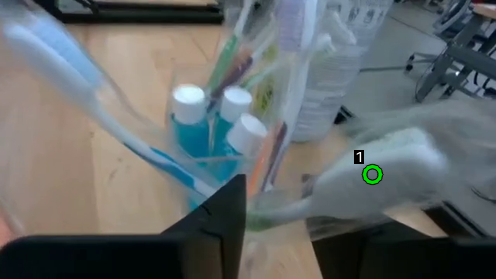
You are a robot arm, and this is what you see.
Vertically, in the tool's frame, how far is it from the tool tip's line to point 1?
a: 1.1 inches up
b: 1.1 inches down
a
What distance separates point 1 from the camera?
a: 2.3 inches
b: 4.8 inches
a
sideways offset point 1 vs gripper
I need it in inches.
0.7 inches to the right
